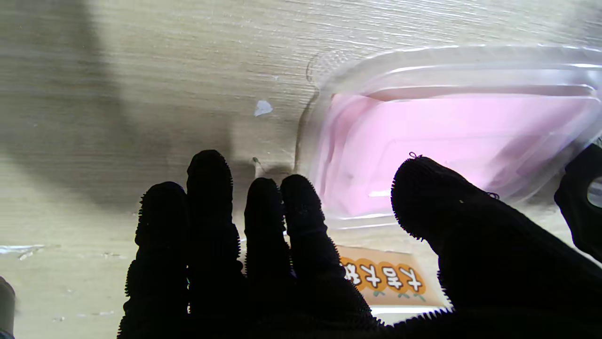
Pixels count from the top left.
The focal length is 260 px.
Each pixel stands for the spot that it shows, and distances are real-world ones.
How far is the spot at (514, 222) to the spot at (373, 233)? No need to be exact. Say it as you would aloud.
Fifteen centimetres
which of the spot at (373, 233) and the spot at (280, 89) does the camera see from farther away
The spot at (373, 233)
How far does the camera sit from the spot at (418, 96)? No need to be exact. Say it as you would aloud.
Twelve centimetres
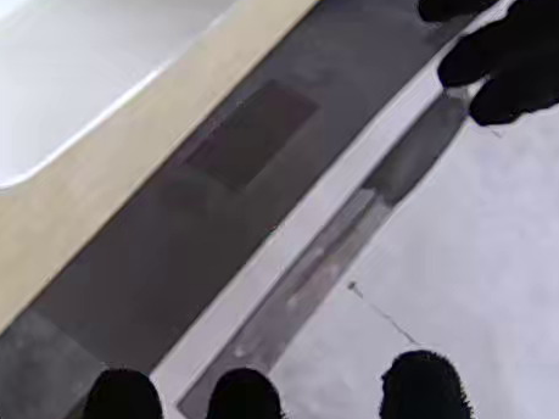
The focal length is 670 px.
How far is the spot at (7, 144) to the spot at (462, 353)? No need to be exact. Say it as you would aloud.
Thirty-nine centimetres
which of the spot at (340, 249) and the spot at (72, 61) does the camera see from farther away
The spot at (340, 249)
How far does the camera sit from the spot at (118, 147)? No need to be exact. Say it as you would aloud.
Forty-two centimetres
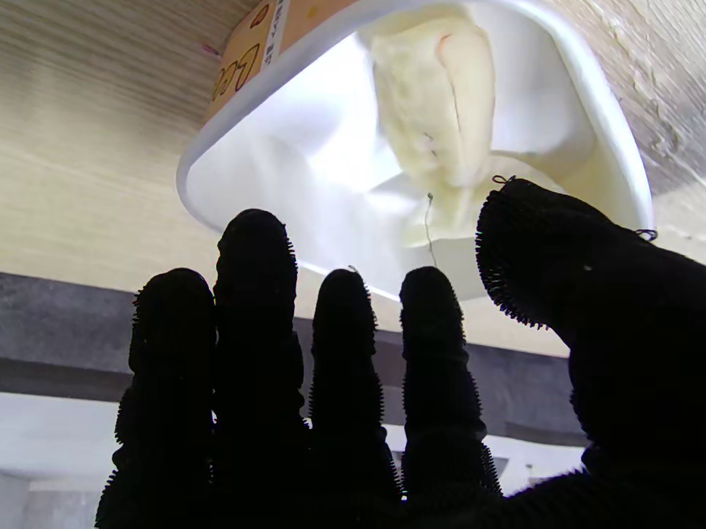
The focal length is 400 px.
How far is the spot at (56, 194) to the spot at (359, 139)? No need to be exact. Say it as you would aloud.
Seventeen centimetres
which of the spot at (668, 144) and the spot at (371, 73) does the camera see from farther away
The spot at (668, 144)
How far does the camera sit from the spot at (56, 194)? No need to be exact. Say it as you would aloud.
Twenty-two centimetres
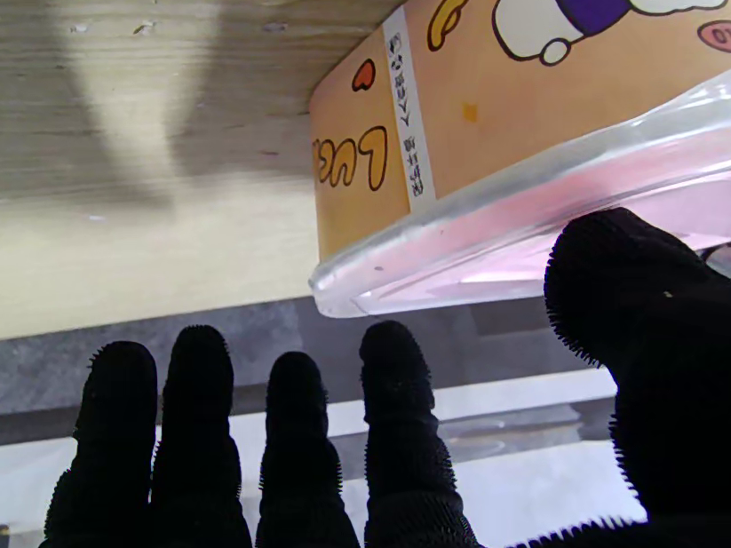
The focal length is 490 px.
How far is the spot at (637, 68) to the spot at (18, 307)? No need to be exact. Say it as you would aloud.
Thirty-four centimetres
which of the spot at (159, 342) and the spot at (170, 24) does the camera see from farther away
The spot at (159, 342)
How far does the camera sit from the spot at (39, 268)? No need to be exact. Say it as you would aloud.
Twenty-three centimetres
